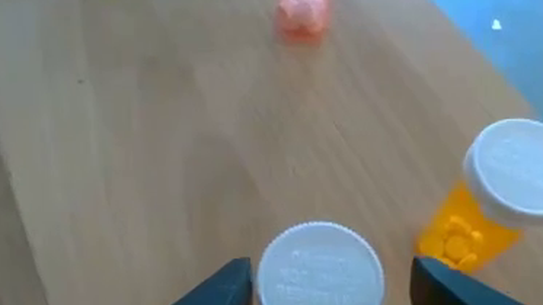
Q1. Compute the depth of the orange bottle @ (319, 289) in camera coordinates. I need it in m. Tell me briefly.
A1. Depth: 0.093 meters.

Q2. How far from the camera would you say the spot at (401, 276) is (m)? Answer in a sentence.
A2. The depth is 0.155 meters.

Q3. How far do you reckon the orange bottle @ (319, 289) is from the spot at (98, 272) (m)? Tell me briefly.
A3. About 0.096 meters, straight-line.

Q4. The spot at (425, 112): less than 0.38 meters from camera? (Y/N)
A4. Y

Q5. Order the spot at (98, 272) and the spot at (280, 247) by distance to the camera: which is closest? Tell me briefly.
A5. The spot at (280, 247), I think.

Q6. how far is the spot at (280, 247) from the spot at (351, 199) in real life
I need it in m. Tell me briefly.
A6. Best guess: 0.077 meters.

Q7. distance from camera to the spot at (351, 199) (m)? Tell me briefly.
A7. Depth: 0.171 meters.

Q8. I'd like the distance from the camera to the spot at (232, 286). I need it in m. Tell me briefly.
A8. 0.085 meters from the camera.

